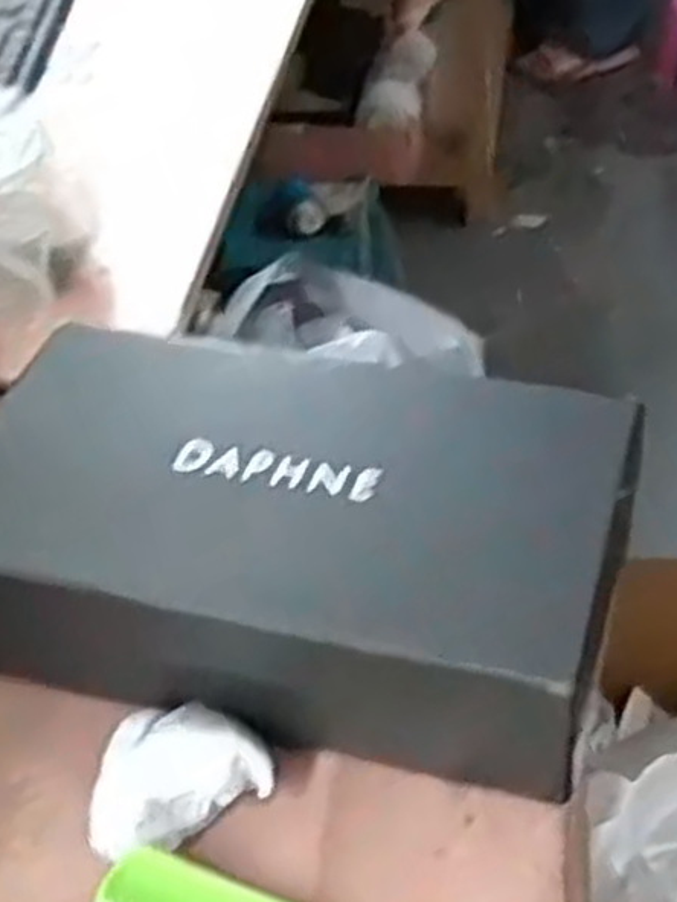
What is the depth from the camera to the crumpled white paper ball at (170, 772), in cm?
50.9
